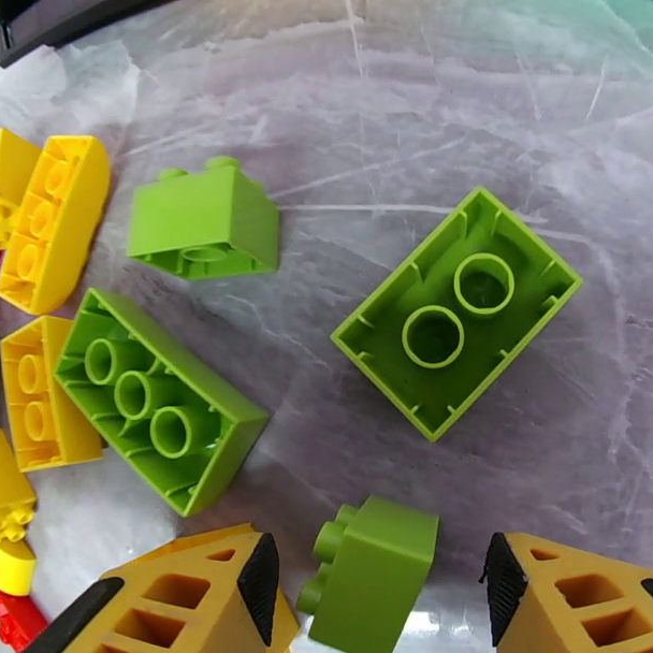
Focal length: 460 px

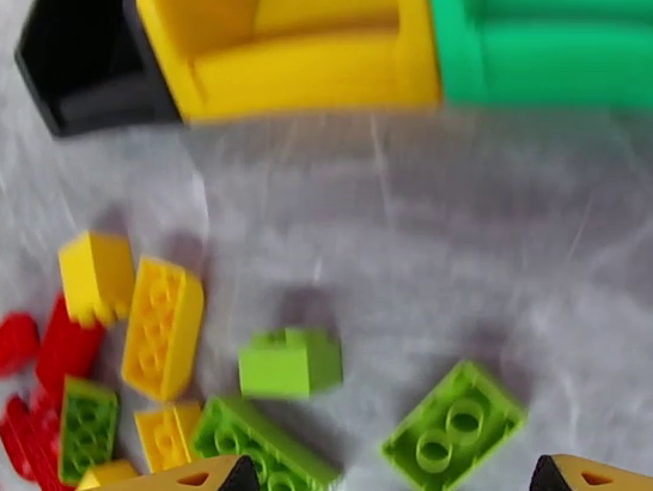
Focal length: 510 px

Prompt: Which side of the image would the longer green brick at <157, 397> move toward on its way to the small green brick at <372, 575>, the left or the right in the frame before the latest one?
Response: right

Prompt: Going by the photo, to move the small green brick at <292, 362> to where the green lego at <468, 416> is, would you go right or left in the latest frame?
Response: right

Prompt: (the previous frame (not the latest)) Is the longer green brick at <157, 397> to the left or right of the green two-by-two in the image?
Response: left

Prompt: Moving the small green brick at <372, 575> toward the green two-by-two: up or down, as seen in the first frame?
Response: up

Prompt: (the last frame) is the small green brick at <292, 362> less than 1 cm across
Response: no

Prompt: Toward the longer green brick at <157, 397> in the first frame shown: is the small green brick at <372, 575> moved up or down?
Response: up

